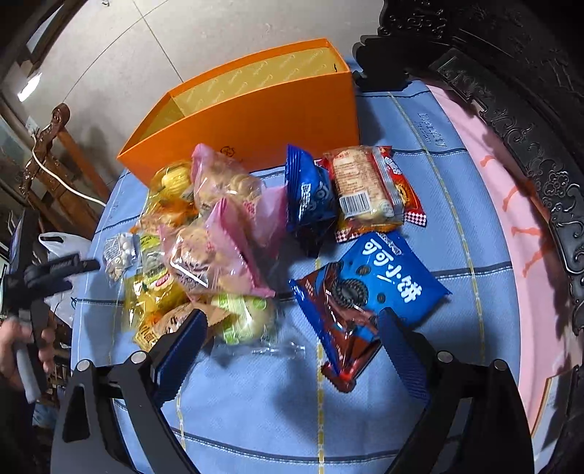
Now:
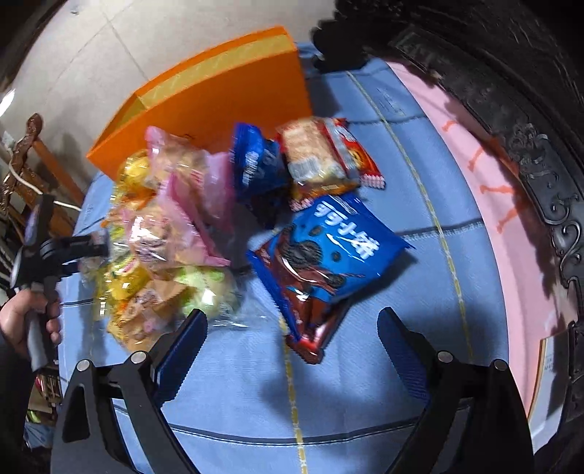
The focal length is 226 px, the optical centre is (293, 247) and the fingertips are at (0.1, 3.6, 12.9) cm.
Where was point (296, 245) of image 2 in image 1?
[343, 283]
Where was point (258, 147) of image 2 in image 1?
[312, 177]
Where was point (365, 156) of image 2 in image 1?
[410, 192]
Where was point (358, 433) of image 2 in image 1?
[376, 455]
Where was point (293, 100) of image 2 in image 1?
[341, 124]
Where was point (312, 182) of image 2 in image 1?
[362, 219]
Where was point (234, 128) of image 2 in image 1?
[284, 151]
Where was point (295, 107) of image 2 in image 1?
[343, 132]
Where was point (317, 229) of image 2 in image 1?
[364, 268]
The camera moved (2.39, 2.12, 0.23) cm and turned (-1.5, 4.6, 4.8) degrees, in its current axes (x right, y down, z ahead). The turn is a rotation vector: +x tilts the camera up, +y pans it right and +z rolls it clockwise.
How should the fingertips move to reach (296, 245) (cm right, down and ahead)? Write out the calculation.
Same point in image 1: (343, 283)
Lens distortion: small
Corrected for the turn = (343, 283) rotated by (1.5, -4.6, -4.8) degrees = (327, 273)
Parallax in x = 327 - 296 = 31 px
Pixels from centre = 327 - 293 = 34 px
Depth = (focal length * move right - pixels from centre * move ahead) / parallax = (226 * 2.39 - 34 * 0.23) / 31 = (540.14 - 7.82) / 31 = 532.32 / 31 = 17.2 cm
Right of the camera = (x - centre x) * depth / focal length = (296 - 293) * 17.2 / 226 = 0.2 cm
Down from the camera = (y - centre y) * depth / focal length = (245 - 247) * 17.2 / 226 = -0.2 cm
Offset = (right, down, depth) - fingertips = (0.2, -0.2, 17.2) - (0.1, 3.6, 12.9) = (0.1, -3.8, 4.3) cm
Between the fingers? no
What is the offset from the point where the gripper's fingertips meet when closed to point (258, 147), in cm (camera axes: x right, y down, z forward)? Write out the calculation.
Same point in image 1: (312, 177)
Lens distortion: too large to triangulate
Depth by eye ~ 16.5 cm
Right of the camera ~ -2.8 cm
Down from the camera ~ -8.0 cm
Offset = (right, down, depth) - fingertips = (-2.8, -8.0, 16.5) - (0.1, 3.6, 12.9) = (-2.9, -11.6, 3.6) cm
Between the fingers? no
